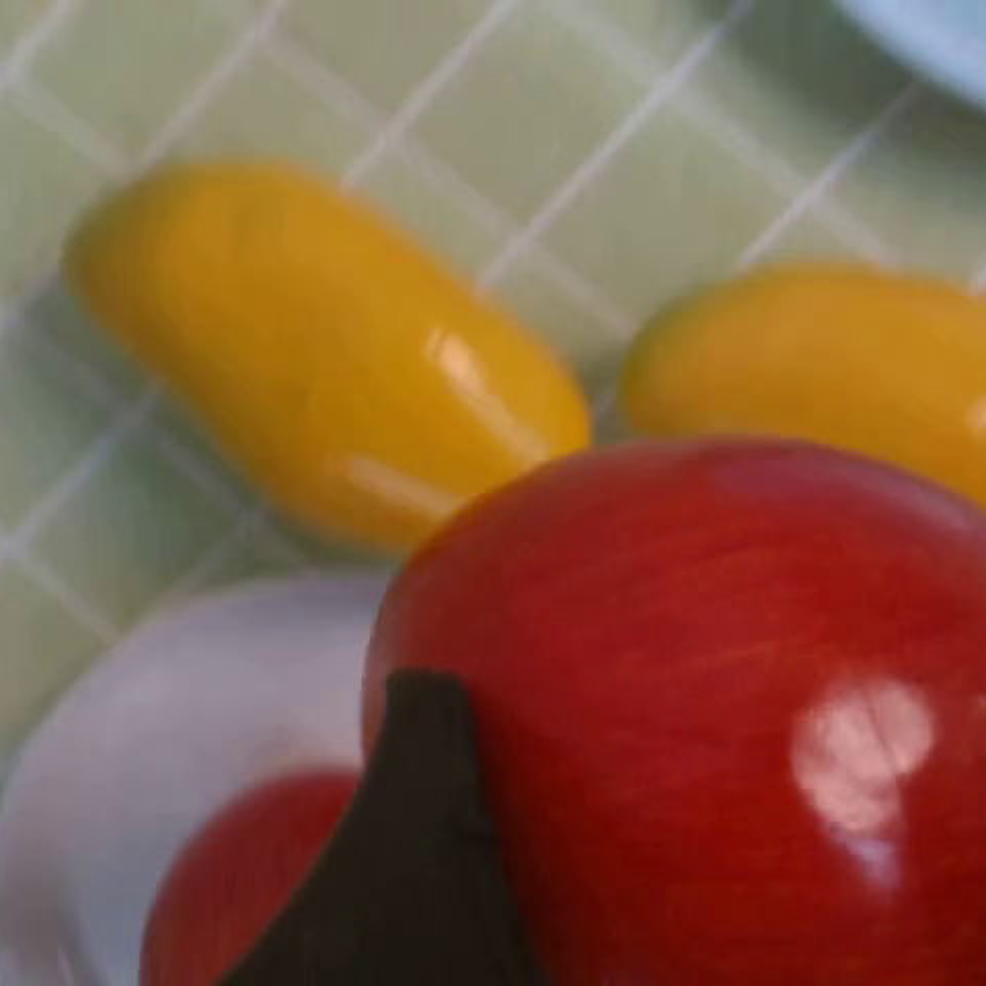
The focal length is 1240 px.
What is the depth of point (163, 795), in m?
0.314
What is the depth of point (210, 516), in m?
0.308
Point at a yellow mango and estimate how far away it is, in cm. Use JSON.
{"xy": [364, 389], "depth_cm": 24.9}
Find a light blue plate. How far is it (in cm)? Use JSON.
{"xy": [954, 42], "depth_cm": 25.9}
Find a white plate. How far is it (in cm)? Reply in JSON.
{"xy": [233, 689], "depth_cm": 30.6}
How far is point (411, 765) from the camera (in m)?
0.093
